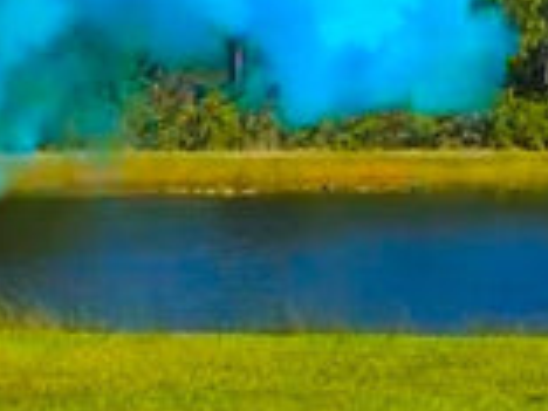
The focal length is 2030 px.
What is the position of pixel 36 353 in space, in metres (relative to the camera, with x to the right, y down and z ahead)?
(-1.83, 1.14, 16.39)

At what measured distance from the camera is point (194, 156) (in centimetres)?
3353

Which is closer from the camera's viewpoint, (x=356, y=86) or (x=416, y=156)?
(x=356, y=86)

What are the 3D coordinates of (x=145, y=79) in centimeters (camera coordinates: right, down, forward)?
(-72, -72, 1167)

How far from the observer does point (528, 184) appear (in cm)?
3881

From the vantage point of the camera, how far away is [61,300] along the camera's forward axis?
25.0 metres

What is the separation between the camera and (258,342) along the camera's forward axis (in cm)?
1729

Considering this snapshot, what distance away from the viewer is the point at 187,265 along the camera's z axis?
29.0m

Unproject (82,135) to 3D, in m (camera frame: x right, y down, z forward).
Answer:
(-1.08, -0.41, 11.88)

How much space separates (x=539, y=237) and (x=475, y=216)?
4727 mm

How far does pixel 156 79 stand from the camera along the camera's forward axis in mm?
12248

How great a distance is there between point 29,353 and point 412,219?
2142 cm

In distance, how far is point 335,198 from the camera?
1624 inches

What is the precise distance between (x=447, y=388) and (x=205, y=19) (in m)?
4.68

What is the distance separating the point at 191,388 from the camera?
14093 millimetres

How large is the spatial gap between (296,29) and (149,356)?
6338 mm

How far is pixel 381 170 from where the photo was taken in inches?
1551

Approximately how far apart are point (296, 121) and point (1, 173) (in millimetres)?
2151

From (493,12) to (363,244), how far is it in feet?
71.0
